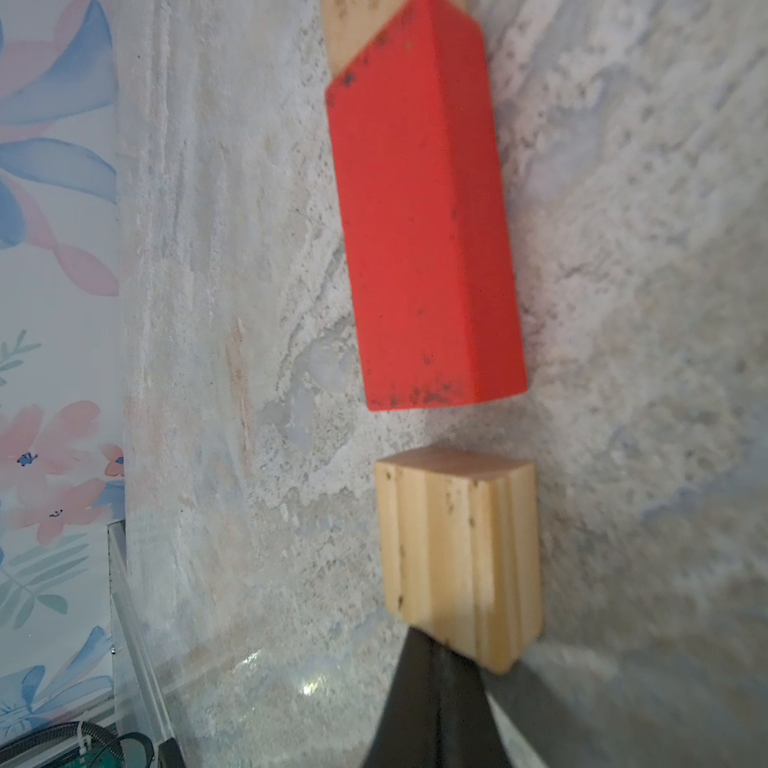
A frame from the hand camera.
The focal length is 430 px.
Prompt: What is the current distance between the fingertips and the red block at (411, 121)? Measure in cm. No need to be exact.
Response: 9

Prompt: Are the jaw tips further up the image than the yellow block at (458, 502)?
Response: no

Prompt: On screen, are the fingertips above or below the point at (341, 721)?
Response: above

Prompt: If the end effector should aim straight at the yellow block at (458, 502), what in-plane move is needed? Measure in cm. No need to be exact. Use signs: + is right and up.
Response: +0, +4

